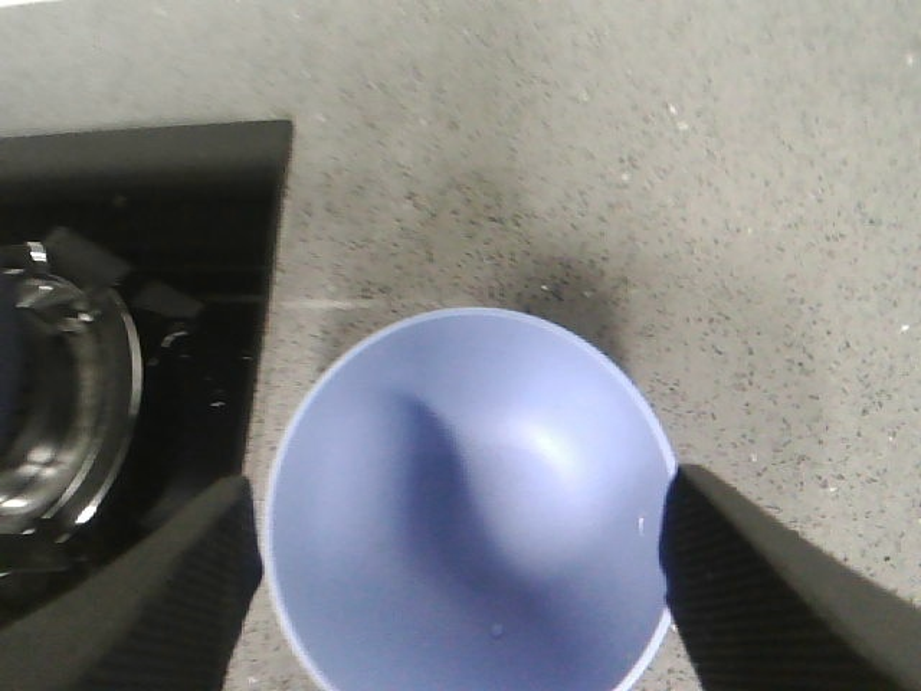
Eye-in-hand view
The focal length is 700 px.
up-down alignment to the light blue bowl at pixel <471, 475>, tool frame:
Down by 10.2 cm.
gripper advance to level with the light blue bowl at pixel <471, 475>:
17.5 cm.
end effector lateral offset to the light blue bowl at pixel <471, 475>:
Right by 0.4 cm.
